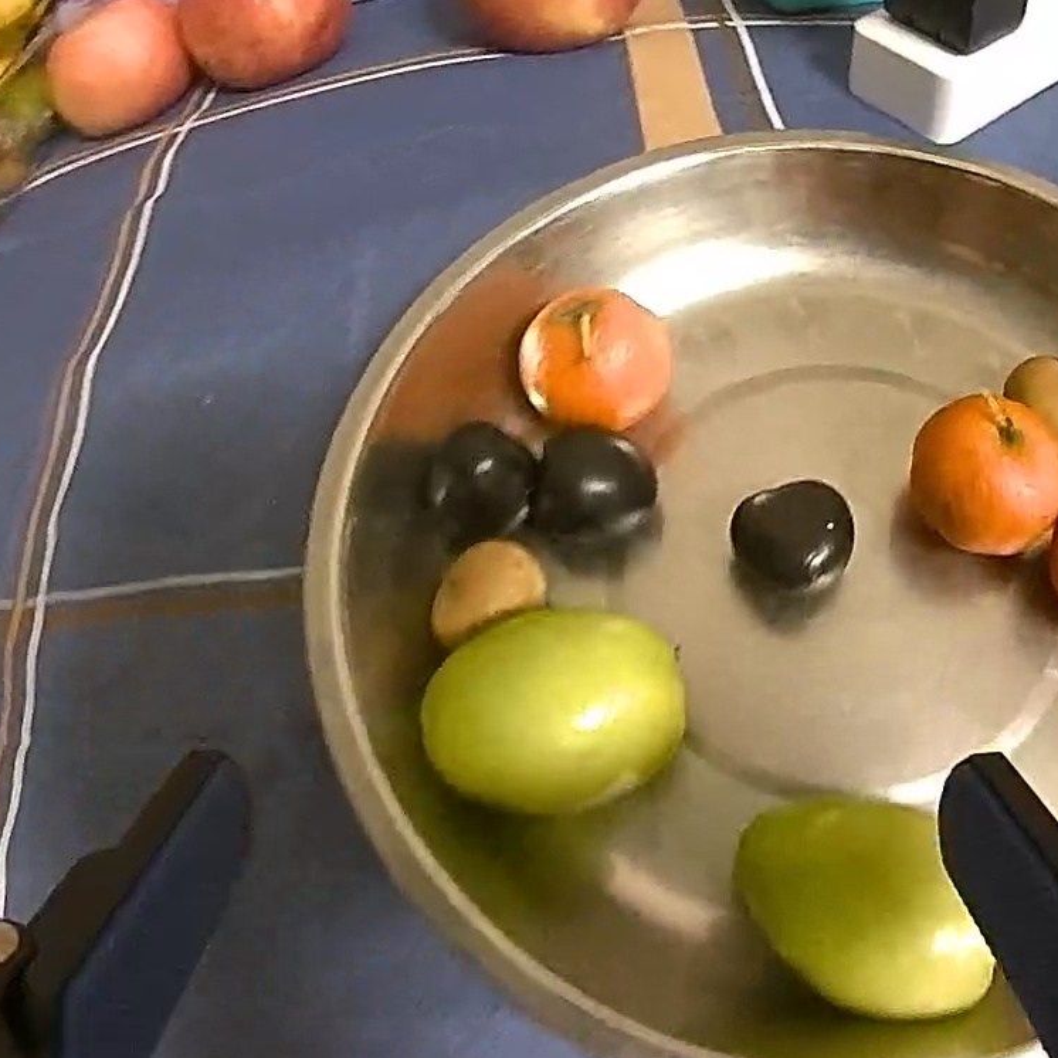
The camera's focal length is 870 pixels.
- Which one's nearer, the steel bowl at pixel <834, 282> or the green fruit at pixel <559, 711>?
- Looks like the green fruit.
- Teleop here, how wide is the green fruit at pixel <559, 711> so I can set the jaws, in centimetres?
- Approximately 4.9 cm.
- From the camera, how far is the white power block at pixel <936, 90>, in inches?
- It's about 9.7 in away.
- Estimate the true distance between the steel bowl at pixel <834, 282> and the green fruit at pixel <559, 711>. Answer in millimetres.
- I get 146 mm.
